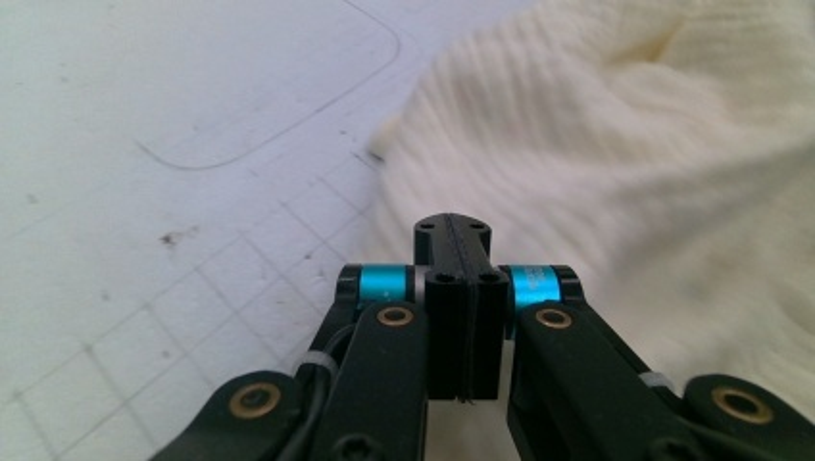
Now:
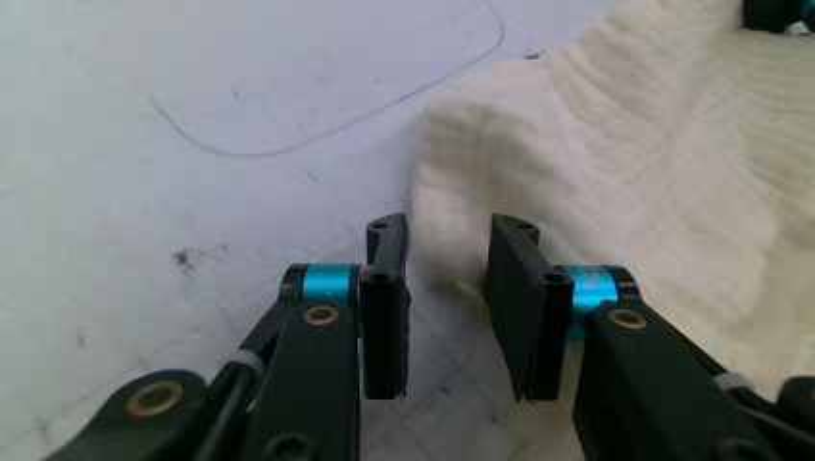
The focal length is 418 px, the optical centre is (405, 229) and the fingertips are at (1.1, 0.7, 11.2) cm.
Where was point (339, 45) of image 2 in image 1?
[269, 80]
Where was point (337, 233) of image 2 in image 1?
[275, 208]
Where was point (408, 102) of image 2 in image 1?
[325, 111]
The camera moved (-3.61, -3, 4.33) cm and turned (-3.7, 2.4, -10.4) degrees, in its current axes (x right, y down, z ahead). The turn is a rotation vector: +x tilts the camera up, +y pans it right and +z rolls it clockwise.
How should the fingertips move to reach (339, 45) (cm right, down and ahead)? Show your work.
Same point in image 1: (269, 80)
Lens distortion: small
Corrected for the turn = (269, 80) rotated by (3.7, -2.4, 10.4) degrees = (278, 22)
Parallax in x = 278 - 339 = -61 px
Pixels from centre = 278 - 405 = -127 px
Depth = (focal length * move right - pixels from centre * move ahead) / parallax = (418 * (-3.61) - (-127) * 4.33) / (-61) = (-1508.98 - (-549.91)) / (-61) = -959.07 / (-61) = 15.7 cm
Right of the camera = (x - centre x) * depth / focal length = (339 - 405) * 15.7 / 418 = -2.5 cm
Down from the camera = (y - centre y) * depth / focal length = (45 - 229) * 15.7 / 418 = -6.9 cm
From the fingertips = (right, down, depth) - fingertips = (-2.5, -6.9, 15.7) - (1.1, 0.7, 11.2) = (-3.6, -7.6, 4.5) cm
Between the fingers? no
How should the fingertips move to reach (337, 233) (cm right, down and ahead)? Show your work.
Same point in image 1: (275, 208)
Lens distortion: small
Corrected for the turn = (275, 208) rotated by (3.7, -2.4, 10.4) degrees = (263, 155)
Parallax in y = 155 - 233 = -78 px
Pixels from centre = 155 - 229 = -74 px
Depth = (focal length * move down - pixels from centre * move ahead) / parallax = (418 * (-3) - (-74) * 4.33) / (-78) = (-1254 - (-320.42)) / (-78) = -933.58 / (-78) = 12.0 cm
Right of the camera = (x - centre x) * depth / focal length = (337 - 405) * 12.0 / 418 = -2.0 cm
Down from the camera = (y - centre y) * depth / focal length = (233 - 229) * 12.0 / 418 = 0.1 cm
From the fingertips = (right, down, depth) - fingertips = (-2.0, 0.1, 12.0) - (1.1, 0.7, 11.2) = (-3.1, -0.6, 0.8) cm
Between the fingers? maybe
